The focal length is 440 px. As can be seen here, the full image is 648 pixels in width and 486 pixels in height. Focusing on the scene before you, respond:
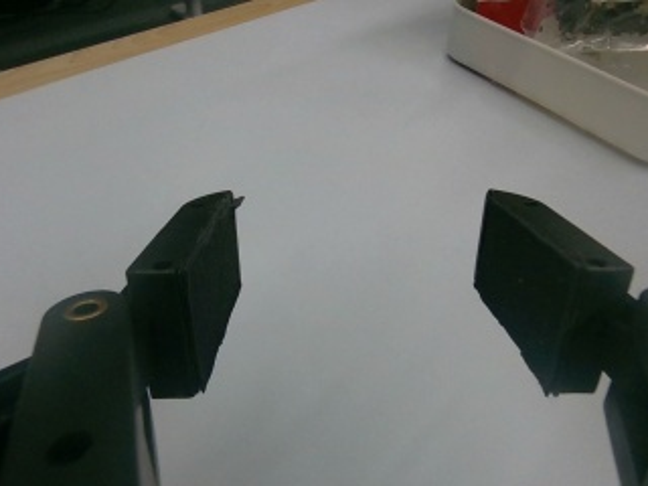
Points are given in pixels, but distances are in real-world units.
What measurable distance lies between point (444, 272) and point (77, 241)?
0.21 metres

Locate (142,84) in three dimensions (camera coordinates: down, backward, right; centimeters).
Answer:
(-12.6, -34.9, -14.3)

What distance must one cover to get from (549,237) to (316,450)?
0.14 meters

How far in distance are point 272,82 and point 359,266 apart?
0.642 feet

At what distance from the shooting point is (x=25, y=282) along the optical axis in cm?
22.8

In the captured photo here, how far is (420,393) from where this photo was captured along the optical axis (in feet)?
0.67

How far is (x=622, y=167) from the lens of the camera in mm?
324

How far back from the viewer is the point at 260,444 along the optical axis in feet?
0.61

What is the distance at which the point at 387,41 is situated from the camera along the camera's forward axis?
0.42 meters

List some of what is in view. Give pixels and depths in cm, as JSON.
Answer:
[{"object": "tray", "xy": [594, 92], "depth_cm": 31.9}]

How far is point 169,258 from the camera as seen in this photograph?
7.8cm

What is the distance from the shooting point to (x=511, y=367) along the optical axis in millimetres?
216

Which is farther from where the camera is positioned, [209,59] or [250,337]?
[209,59]

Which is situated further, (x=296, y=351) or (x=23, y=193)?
(x=23, y=193)

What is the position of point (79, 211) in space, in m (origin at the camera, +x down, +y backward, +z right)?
(-0.018, -0.260, -0.143)

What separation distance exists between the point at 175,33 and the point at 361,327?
0.35 meters

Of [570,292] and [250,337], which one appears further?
[250,337]

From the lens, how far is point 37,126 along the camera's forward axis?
30.7 cm
